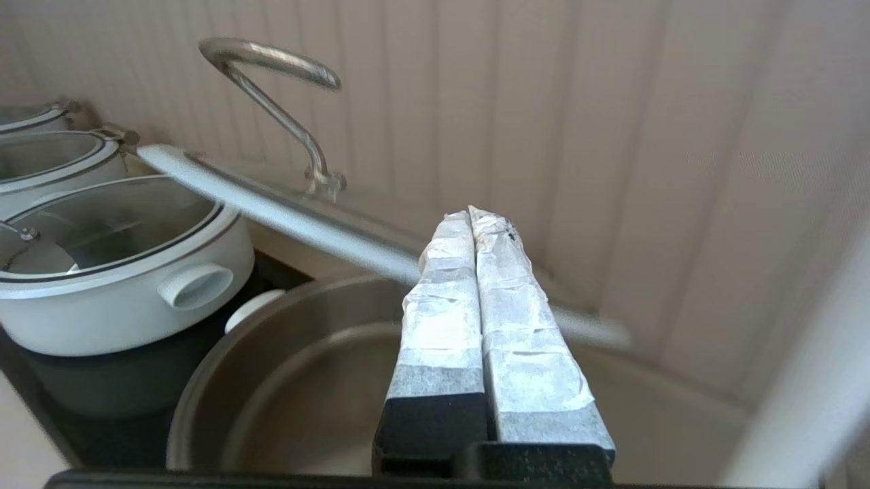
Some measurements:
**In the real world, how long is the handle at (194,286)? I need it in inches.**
3.3 in or so.

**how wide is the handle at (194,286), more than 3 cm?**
yes

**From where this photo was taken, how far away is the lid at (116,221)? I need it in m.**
0.680 m, roughly.

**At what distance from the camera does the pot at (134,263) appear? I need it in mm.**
It's roughly 514 mm from the lens.

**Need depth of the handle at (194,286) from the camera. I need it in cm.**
Around 54.6 cm.

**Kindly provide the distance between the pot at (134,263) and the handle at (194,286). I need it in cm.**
I'd say 7.0 cm.

